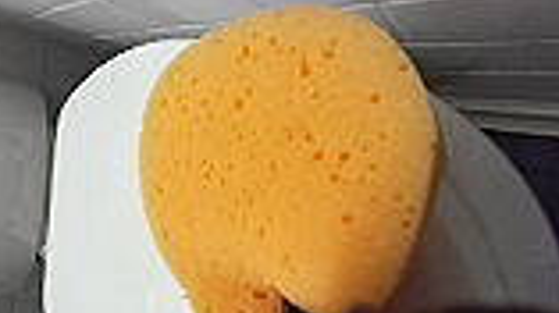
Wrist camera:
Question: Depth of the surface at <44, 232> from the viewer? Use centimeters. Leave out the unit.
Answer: 45.4

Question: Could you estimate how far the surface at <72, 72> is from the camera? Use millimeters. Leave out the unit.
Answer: 590

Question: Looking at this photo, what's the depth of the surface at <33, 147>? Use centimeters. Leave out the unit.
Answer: 42.8

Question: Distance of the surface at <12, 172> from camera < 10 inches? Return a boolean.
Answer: False

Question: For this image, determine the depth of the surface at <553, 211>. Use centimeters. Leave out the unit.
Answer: 46.6

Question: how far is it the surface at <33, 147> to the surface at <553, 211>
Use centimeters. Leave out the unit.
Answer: 75.6

